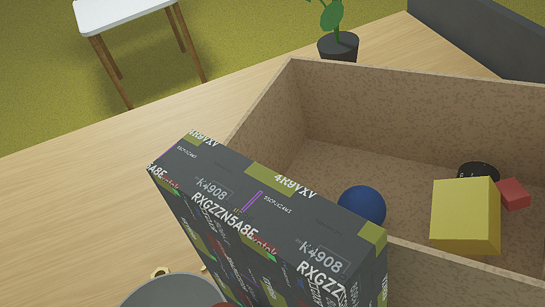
How far is the block @ (513, 194) from where the picture was taken, in mm?
Answer: 497
The ball @ (364, 203) further away than the box @ (466, 216)? Answer yes or no.
Answer: yes
Guess how far the surface at (370, 210) is from the lens. Report lengths in mm.
Answer: 532
What's the depth of the surface at (408, 220) in this frame, in mm?
Answer: 576
Which is more close to camera, the surface at (180, 296) or the surface at (485, 241)?
Answer: surface at (485, 241)
I'd like to know how much farther the surface at (407, 165) is than the surface at (330, 282) from where the camera is. Report lengths in mm.
Answer: 413
